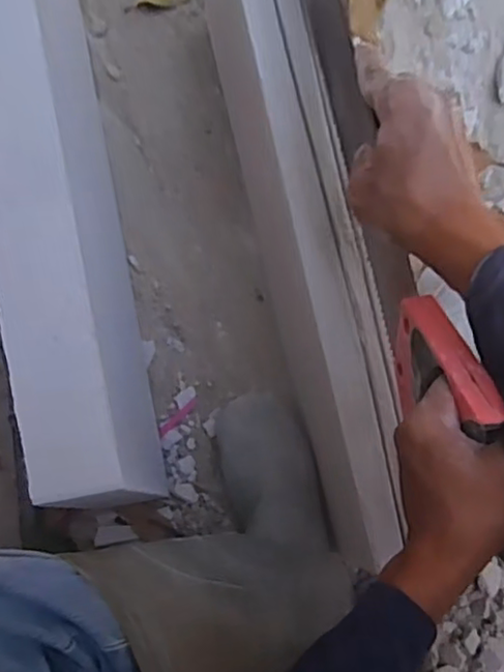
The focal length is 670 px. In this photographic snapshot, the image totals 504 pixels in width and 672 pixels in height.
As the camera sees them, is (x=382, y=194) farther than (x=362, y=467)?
No

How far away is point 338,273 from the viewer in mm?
560

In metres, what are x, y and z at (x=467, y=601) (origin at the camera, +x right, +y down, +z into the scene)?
(0.234, 0.287, 0.673)

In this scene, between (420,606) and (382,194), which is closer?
(420,606)

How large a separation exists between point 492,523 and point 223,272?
0.473 metres

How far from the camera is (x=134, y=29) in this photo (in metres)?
0.832

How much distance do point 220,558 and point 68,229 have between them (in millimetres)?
298

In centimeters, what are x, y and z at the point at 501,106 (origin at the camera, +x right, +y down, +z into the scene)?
(27.8, -24.0, 82.1)

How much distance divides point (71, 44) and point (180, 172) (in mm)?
152

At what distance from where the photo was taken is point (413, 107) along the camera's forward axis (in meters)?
0.430

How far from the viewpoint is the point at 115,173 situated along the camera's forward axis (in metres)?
0.793

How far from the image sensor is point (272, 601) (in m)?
0.548

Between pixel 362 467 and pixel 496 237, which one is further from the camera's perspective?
pixel 362 467

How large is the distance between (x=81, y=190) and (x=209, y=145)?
0.236m

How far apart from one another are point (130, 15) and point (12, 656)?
708 millimetres

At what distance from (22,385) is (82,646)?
0.218 m

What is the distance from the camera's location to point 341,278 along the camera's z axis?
560mm

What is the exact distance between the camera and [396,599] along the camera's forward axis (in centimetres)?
35.2

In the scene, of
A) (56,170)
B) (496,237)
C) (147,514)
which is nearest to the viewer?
(496,237)

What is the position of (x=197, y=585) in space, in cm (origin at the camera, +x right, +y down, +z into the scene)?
(-4.5, 20.6, 51.7)

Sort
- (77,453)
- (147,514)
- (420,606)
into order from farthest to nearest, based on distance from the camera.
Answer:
(147,514) > (77,453) > (420,606)

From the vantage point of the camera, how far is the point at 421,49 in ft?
2.759

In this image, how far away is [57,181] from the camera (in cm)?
56.9
